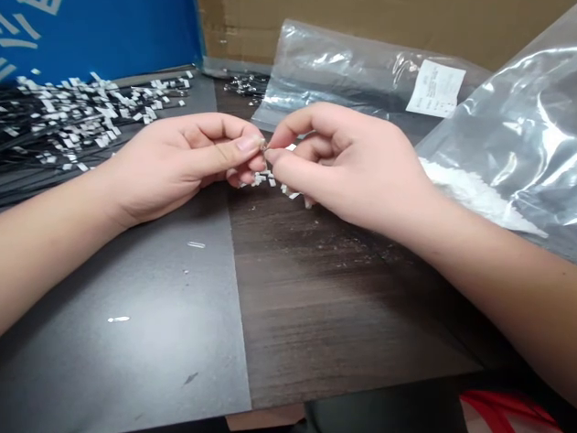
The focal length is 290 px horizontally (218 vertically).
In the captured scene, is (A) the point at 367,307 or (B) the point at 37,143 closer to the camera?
(A) the point at 367,307

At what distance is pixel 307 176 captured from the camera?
18.2cm

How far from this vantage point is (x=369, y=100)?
0.32 m

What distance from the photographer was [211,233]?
0.25 metres

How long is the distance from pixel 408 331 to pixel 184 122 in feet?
0.86

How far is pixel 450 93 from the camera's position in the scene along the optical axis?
314 millimetres

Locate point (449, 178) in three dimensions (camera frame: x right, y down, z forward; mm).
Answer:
(150, -46, 278)

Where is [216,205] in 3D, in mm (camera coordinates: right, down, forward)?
(-67, -13, 266)

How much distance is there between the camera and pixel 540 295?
180mm

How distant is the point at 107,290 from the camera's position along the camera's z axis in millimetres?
216

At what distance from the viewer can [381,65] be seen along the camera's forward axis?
30.5cm

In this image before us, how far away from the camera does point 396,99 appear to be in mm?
316

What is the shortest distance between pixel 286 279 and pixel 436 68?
0.32 meters

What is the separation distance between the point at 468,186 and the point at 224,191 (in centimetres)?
22.8

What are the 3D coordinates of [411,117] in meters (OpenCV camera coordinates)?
(0.133, -0.142, 0.322)

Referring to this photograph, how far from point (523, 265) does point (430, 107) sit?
235 mm

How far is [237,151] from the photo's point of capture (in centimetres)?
20.9

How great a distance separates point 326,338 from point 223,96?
1.187 feet

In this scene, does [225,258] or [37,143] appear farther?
[37,143]

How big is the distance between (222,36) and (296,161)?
256mm
